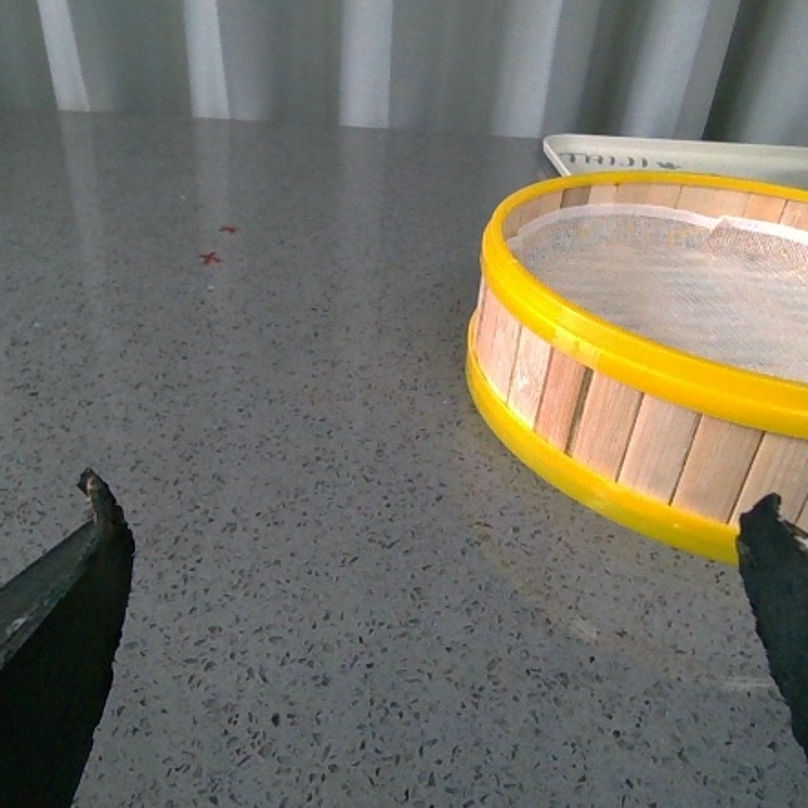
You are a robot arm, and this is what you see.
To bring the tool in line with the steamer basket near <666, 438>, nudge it right.
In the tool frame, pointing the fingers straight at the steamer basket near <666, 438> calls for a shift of 8.5 centimetres right and 5.9 centimetres down.
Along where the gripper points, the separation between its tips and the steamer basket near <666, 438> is 10.8 centimetres.
